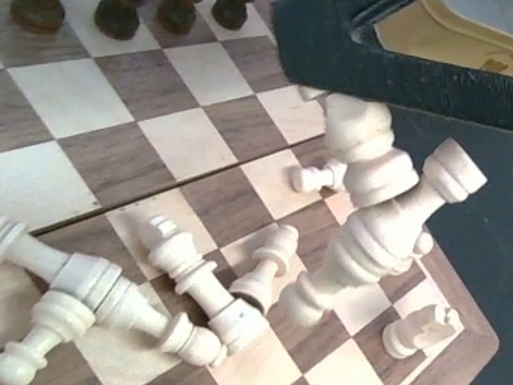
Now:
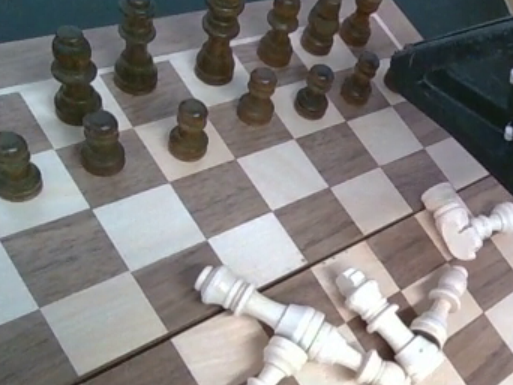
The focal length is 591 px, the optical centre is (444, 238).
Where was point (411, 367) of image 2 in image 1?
[229, 335]
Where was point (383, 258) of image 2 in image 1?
[199, 210]
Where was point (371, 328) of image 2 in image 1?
[180, 289]
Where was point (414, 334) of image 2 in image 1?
[234, 297]
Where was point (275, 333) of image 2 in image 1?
[50, 287]
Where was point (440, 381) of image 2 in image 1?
[261, 351]
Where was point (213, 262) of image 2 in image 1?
out of view
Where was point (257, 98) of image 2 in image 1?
out of view
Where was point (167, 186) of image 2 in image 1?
out of view
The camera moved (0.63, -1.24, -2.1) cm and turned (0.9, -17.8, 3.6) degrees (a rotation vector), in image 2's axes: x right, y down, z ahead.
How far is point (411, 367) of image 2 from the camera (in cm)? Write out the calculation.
In image 1: (229, 335)
Lens distortion: small
Corrected for the turn = (229, 335) rotated by (-0.9, 17.8, -3.6) degrees = (427, 346)
Shift in y = 346 - 367 = -21 px
Pixels from centre = 346 - 238 = 108 px
Depth = (focal length * move down - pixels from centre * move ahead) / shift = (591 * (-1.24) - 108 * (-2.1)) / (-21) = (-732.84 - (-226.8)) / (-21) = -506.04 / (-21) = 24.1 cm
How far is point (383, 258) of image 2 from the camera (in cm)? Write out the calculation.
In image 1: (199, 210)
Lens distortion: small
Corrected for the turn = (199, 210) rotated by (-0.9, 17.8, -3.6) degrees = (394, 230)
Shift in y = 230 - 258 = -28 px
Pixels from centre = 230 - 238 = -8 px
Depth = (focal length * move down - pixels from centre * move ahead) / shift = (591 * (-1.24) - (-8) * (-2.1)) / (-28) = (-732.84 - 16.8) / (-28) = -749.64 / (-28) = 26.8 cm
